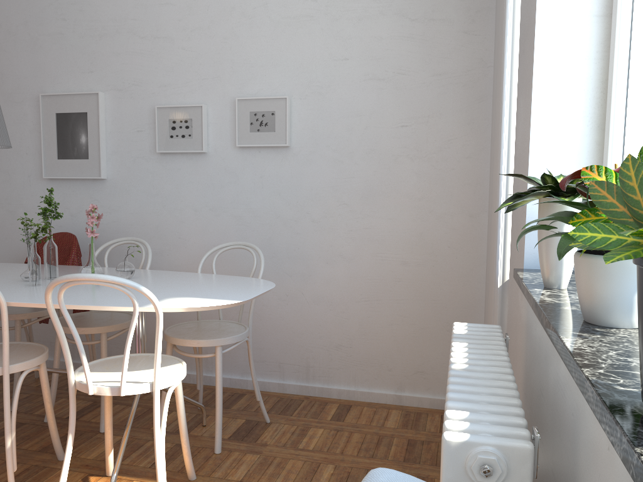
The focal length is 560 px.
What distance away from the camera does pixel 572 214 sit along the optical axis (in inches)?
43.7

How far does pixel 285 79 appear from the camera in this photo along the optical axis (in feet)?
10.3

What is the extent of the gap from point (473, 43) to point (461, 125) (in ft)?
1.37

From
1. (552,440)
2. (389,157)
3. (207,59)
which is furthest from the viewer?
(207,59)

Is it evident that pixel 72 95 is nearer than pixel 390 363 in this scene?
No

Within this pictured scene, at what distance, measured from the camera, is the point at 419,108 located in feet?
9.71

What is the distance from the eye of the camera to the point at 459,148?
2.93 metres

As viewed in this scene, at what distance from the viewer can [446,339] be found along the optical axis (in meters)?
3.04

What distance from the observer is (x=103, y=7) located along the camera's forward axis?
3.36 metres

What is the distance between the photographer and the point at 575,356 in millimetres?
847

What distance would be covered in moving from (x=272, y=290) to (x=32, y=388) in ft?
5.10

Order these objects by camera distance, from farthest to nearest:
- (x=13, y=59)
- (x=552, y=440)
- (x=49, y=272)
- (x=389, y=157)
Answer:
(x=13, y=59), (x=389, y=157), (x=49, y=272), (x=552, y=440)

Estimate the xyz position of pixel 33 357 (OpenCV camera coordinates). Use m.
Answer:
(-1.15, 0.43, 2.23)

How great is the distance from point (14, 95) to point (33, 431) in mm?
2143

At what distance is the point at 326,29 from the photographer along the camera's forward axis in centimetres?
304

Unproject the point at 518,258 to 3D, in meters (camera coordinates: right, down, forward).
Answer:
(0.73, 0.03, 2.05)

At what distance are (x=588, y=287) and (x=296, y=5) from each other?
2.56m

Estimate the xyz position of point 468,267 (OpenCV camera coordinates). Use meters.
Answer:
(0.78, 0.09, 2.98)

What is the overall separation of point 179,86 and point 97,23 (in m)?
0.67

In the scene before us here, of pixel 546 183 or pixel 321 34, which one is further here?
pixel 321 34

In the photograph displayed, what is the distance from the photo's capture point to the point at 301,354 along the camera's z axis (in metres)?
3.26

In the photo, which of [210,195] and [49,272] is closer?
[49,272]

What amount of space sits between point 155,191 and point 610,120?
255cm
